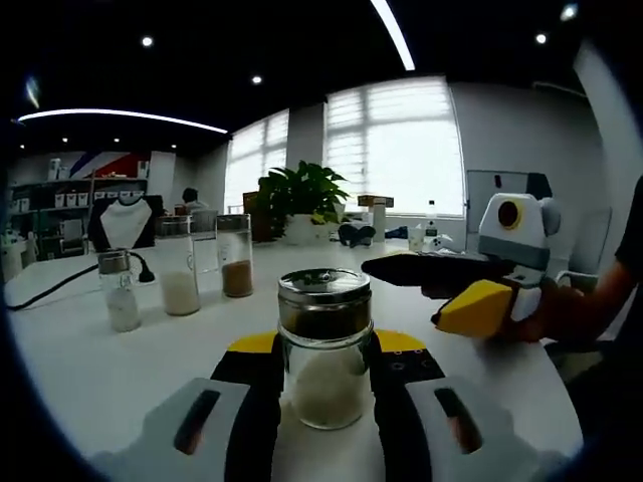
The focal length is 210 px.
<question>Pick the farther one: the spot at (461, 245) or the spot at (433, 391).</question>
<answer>the spot at (461, 245)</answer>
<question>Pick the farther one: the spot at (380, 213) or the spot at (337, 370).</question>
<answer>the spot at (380, 213)</answer>
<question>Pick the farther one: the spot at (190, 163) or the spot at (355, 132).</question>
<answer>the spot at (190, 163)</answer>
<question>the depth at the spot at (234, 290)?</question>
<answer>279 mm</answer>
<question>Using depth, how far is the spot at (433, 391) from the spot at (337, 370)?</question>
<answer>43 mm</answer>
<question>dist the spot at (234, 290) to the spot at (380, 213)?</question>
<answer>860 mm</answer>
